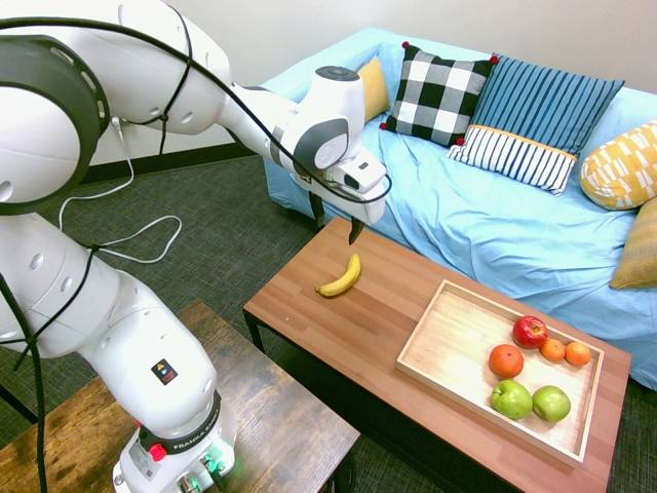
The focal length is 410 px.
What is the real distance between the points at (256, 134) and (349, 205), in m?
0.23
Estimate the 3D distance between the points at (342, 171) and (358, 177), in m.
0.03
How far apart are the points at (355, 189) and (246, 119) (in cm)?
22.0
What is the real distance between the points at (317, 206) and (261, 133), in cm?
26.9
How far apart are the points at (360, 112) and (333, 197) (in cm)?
19.4
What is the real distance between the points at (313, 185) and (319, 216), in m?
0.09
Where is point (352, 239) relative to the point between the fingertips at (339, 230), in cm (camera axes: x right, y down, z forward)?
2.7, 2.1, -3.6
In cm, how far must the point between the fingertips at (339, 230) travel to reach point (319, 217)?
5.1
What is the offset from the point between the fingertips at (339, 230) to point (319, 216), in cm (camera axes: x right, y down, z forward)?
-4.2, -3.1, -0.4
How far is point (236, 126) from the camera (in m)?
0.62
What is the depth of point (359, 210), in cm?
77.1
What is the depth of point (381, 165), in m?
0.73
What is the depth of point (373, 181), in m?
0.71
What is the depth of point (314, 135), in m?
0.59
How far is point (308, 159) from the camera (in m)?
0.60
